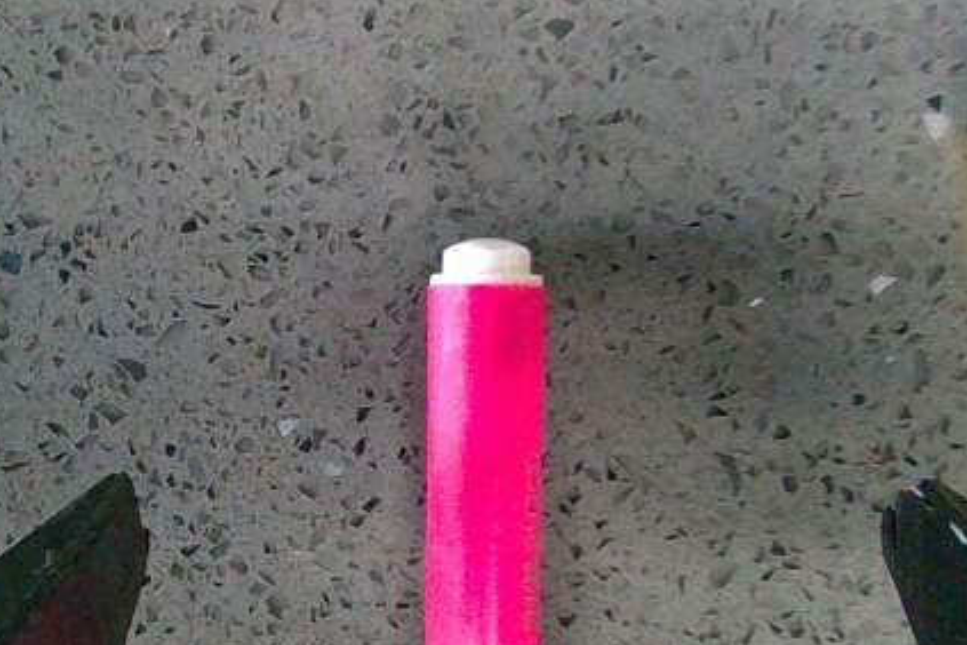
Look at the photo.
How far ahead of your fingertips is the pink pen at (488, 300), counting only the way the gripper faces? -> 2.4 cm
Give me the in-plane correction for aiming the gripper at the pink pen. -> left: 0.0 cm, up: 1.2 cm
